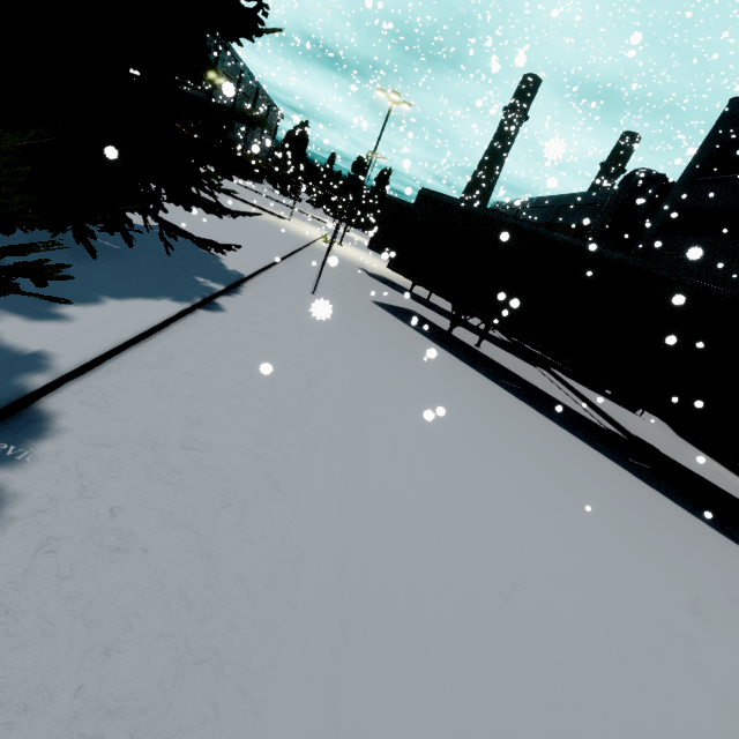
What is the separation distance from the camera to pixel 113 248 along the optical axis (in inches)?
267

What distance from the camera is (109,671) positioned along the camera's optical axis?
183cm

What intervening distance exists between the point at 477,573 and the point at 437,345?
8.57 m

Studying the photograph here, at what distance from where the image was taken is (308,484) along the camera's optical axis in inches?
146

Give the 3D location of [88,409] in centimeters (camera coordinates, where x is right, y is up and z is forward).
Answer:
(-249, -35, 328)

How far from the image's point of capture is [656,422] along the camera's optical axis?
16.2 meters

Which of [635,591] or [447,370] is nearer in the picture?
[635,591]

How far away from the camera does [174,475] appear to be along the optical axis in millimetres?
3020

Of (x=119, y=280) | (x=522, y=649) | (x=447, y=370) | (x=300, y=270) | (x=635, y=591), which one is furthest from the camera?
(x=300, y=270)

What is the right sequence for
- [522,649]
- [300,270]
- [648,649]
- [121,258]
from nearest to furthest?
[522,649]
[648,649]
[121,258]
[300,270]

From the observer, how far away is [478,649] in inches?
113

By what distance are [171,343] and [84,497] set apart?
272cm

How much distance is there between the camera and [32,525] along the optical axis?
7.41 ft

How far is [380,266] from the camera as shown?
27312 mm

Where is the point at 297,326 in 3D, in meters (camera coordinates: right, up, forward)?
(-1.48, 0.89, 7.58)

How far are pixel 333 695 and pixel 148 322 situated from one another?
446 centimetres

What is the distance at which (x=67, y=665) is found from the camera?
1.78 meters

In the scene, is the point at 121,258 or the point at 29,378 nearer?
the point at 29,378

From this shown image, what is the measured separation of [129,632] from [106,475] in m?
1.20

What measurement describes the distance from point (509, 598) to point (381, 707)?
5.69 ft

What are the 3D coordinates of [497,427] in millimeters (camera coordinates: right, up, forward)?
(2544, -1163, 7367)

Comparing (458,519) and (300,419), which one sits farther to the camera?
(300,419)

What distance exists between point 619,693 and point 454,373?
7067mm
